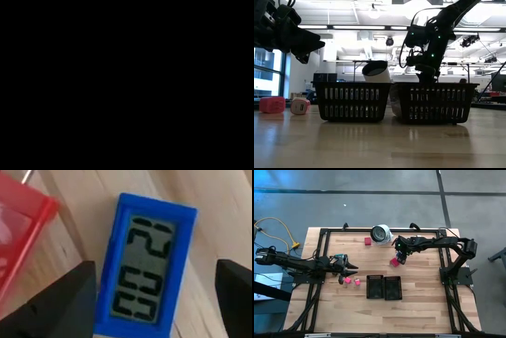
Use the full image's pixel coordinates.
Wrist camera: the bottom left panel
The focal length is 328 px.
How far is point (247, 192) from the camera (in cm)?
15.6
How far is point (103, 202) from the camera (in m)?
0.149
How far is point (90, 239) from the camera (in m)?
0.148
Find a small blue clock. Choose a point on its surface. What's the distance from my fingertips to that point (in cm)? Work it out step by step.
Where the fingertips would meet: at (163, 272), depth ≈ 10.9 cm
Small blue clock: at (145, 269), depth ≈ 13.4 cm
Forward = object depth - fingertip depth = 13.4 - 10.9 = 2.5 cm
Right of the fingertips ≈ -0.5 cm
Down from the fingertips ≈ 0.3 cm
Distance = sqrt(forward^2 + right^2 + down^2) = sqrt(2.5^2 + (-0.5)^2 + 0.3^2) = 2.6 cm
